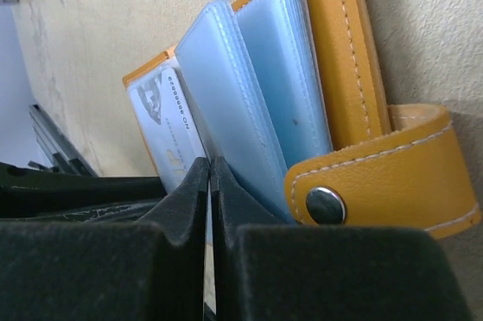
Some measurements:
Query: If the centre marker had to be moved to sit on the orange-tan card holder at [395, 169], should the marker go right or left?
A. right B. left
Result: A
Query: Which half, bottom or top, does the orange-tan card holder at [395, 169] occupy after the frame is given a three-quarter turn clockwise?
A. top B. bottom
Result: A
